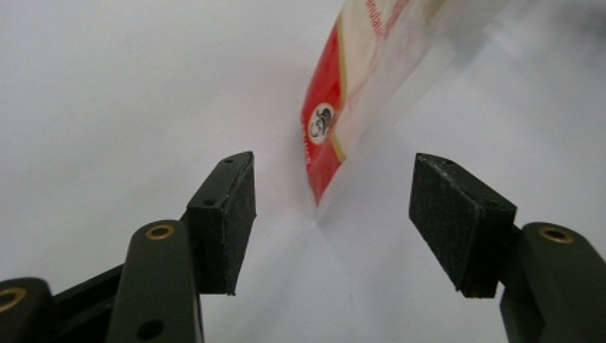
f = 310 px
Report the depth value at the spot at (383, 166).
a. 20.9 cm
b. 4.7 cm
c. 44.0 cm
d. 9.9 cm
a. 20.9 cm
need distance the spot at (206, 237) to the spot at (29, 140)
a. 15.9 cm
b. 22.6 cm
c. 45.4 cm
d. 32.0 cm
a. 15.9 cm
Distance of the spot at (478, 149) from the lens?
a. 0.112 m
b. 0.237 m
b. 0.237 m
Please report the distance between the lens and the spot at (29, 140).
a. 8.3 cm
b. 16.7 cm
b. 16.7 cm
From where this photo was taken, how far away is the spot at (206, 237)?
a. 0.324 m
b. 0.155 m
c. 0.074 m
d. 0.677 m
c. 0.074 m
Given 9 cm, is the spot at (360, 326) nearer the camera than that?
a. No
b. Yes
a. No
